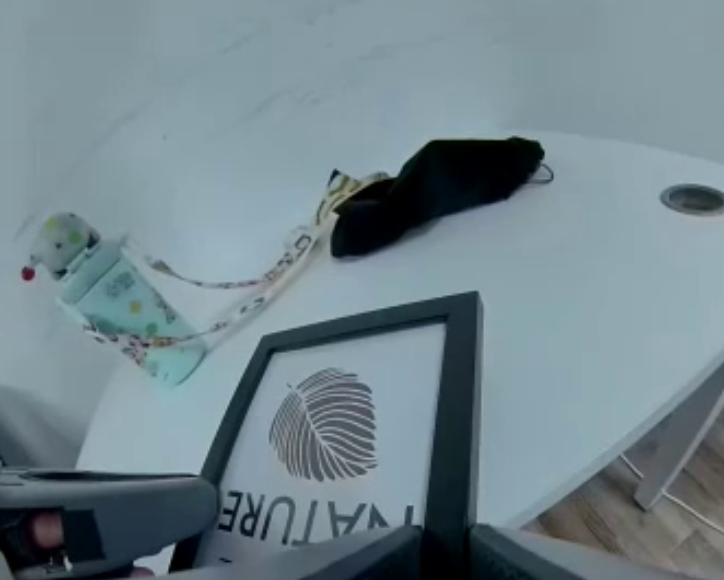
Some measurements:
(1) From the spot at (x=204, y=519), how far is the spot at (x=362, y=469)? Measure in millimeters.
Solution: 78 millimetres
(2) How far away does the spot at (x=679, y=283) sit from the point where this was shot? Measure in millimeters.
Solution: Close to 156 millimetres.
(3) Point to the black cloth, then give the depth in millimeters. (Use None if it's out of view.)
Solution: (x=445, y=169), 356 millimetres
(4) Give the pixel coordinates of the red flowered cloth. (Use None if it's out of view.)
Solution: None
